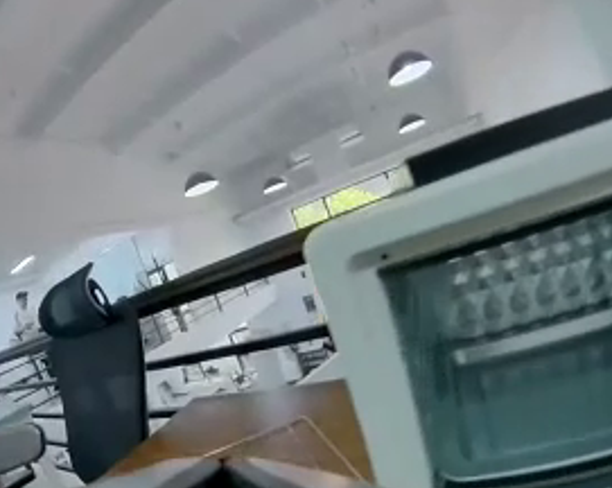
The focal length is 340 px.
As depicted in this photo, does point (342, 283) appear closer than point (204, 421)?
Yes

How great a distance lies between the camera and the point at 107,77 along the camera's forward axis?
3.43 m

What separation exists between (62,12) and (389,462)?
152.21 inches

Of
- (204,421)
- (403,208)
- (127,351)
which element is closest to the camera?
(403,208)

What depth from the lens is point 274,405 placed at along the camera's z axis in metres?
0.57

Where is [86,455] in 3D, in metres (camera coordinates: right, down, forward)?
(-0.615, 0.614, 0.734)

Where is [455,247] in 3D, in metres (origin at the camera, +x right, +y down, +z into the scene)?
(0.072, 0.001, 0.165)

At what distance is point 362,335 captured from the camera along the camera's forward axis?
168mm

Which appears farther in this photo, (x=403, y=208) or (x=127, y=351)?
(x=127, y=351)

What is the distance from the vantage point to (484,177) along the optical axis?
0.14 m

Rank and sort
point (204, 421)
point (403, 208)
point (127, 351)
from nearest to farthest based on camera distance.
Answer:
point (403, 208), point (204, 421), point (127, 351)

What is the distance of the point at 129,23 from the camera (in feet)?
9.62

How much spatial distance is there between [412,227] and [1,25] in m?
3.73

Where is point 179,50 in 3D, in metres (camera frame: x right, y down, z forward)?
(-1.398, -2.364, 3.678)

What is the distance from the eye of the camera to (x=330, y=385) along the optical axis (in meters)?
0.59

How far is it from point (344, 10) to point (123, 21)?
2.64 metres

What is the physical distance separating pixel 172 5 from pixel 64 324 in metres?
3.55

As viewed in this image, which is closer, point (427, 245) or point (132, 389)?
point (427, 245)

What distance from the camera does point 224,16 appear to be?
3.50 metres

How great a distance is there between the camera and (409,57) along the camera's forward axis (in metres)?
3.62

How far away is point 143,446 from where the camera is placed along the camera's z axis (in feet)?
1.72

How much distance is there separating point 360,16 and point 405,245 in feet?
16.65

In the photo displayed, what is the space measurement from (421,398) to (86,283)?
83.1cm
